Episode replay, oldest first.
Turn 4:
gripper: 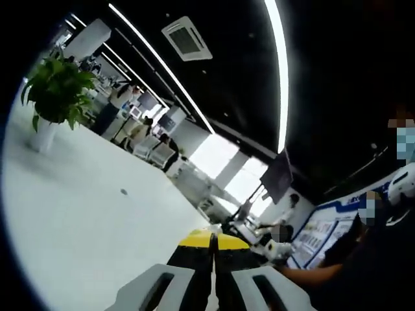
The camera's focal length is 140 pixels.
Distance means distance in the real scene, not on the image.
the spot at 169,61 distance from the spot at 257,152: 14.1 feet
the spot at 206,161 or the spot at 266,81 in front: The spot at 266,81
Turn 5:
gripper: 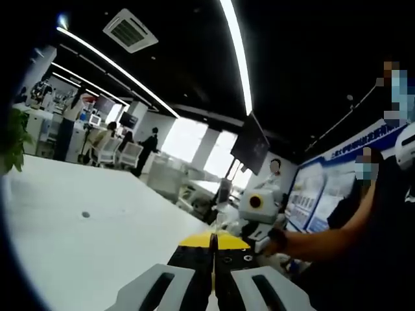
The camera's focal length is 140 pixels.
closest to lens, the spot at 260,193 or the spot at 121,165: The spot at 260,193
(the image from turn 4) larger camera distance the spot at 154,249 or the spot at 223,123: The spot at 223,123
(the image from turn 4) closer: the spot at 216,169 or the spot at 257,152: The spot at 257,152
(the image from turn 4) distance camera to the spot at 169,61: 9.5 feet
